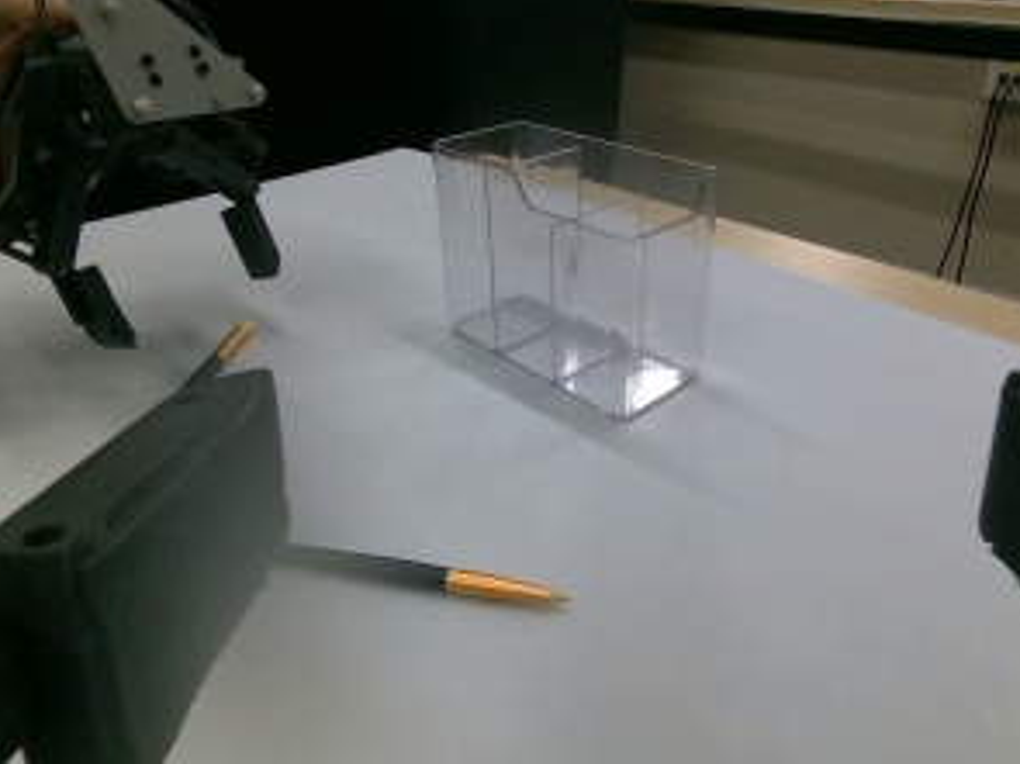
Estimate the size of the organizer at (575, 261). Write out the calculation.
True size ≈ 12.5 cm
Edge pixels: (555, 390), (579, 135)
Apparent size = √((579 − 555)² + (390 − 135)²) = 256 px
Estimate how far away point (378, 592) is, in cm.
24.4
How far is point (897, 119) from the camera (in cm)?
138.9
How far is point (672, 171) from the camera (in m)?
0.33
